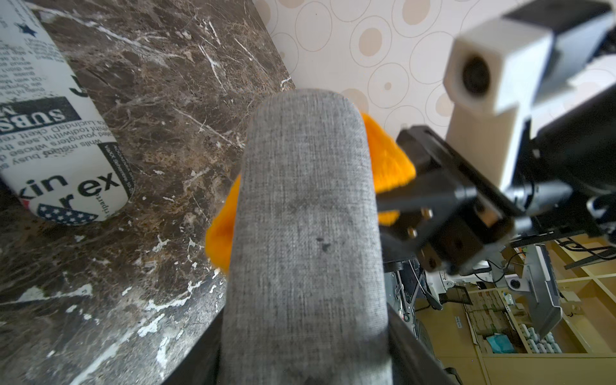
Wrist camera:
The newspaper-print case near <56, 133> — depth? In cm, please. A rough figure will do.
13
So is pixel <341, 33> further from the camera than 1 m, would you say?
No.
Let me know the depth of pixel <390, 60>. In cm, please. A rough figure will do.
56
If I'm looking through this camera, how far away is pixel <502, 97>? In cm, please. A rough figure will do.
10
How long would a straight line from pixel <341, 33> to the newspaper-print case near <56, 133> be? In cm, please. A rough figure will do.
62
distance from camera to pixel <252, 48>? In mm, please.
458
